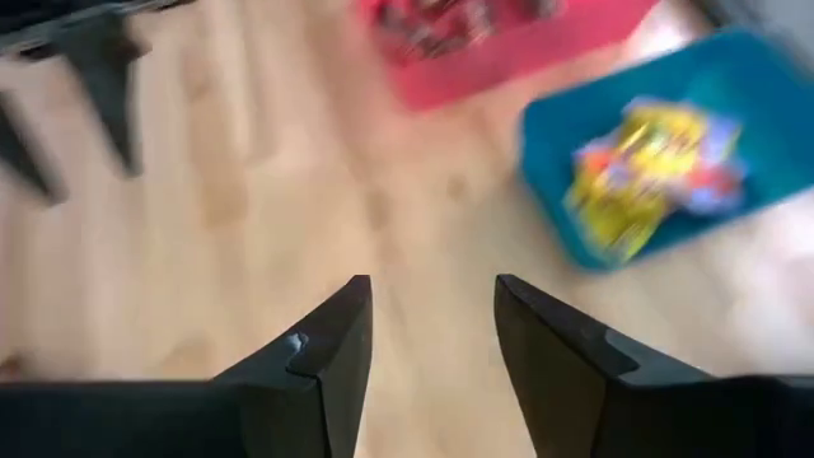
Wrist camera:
* **TCP centering move for the teal bin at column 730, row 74:** 0.23 m right; 0.06 m up
* **approach-axis distance from the gripper tips to the teal bin:** 0.23 m
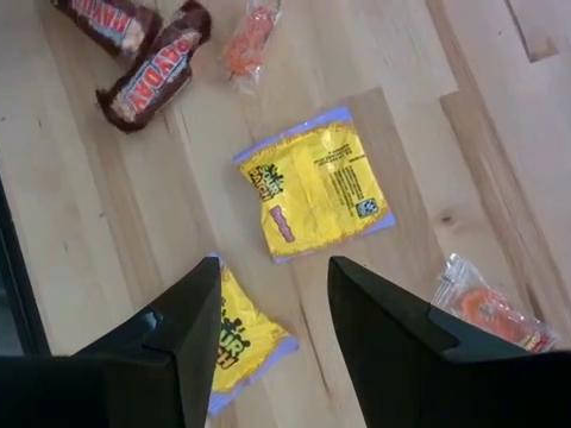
* **approach-axis distance from the gripper tips to the yellow candy packet at column 306, row 168:** 0.14 m
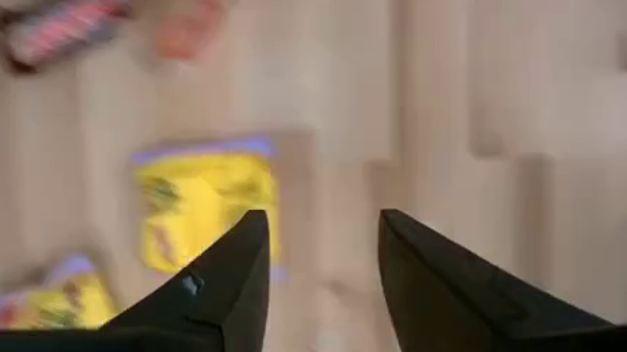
* **approach-axis distance from the gripper tips to the larger yellow packet at column 204, row 181:** 0.14 m
